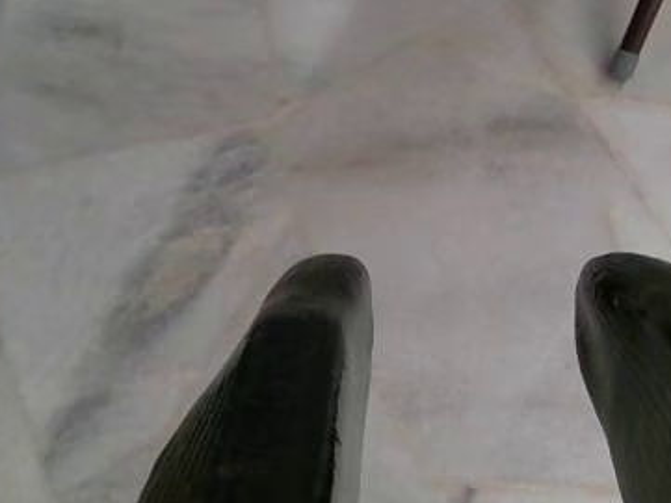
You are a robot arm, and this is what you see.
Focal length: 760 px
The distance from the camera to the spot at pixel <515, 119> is 32 inches.
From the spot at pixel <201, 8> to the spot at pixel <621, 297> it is 35 inches.
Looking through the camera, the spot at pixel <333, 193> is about 31 inches away.
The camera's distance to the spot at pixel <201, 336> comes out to 30 inches.
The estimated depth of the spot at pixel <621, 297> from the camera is 3 inches.
